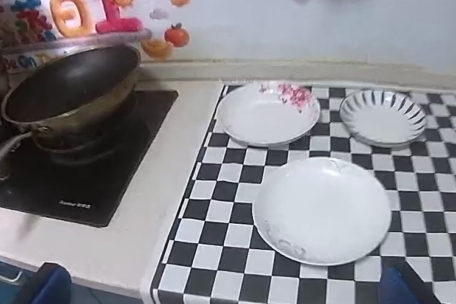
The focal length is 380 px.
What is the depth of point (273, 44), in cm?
86.6
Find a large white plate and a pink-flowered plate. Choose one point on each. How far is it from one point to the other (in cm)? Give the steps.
Large white plate: pixel (321, 211), depth ≈ 59.8 cm
Pink-flowered plate: pixel (267, 114), depth ≈ 80.7 cm
Offset across the image ≈ 19.3 cm
Depth offset = 80.7 - 59.8 = 20.9 cm
Distance = √(offset across the image² + depth offset²) = √(19.3² + 20.9²) = 28.4 cm
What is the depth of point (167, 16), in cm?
86.6
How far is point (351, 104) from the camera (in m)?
0.784
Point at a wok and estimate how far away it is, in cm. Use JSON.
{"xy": [73, 94], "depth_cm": 81.2}
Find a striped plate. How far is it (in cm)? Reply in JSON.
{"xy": [383, 118], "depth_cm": 75.2}
